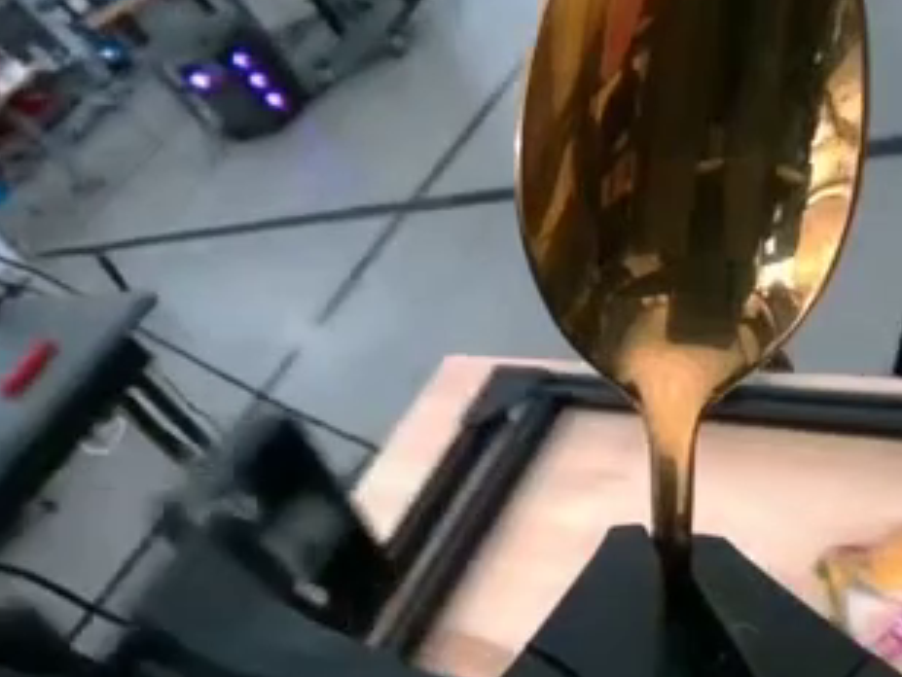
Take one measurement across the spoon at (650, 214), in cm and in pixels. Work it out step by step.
True size: about 3.6 cm
Edges: (518, 214), (853, 214)
Apparent size = 853 - 518 = 335 px
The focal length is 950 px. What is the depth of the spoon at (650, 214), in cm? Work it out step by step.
Depth = focal length * true size / apparent size = 950 * 3.6 / 335 = 10.2 cm
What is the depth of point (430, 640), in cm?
64.7
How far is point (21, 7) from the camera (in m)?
5.033
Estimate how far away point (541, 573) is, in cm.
63.4
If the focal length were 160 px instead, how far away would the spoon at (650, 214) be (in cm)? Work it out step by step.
Depth = focal length * true size / apparent size = 160 * 3.6 / 335 = 1.7 cm
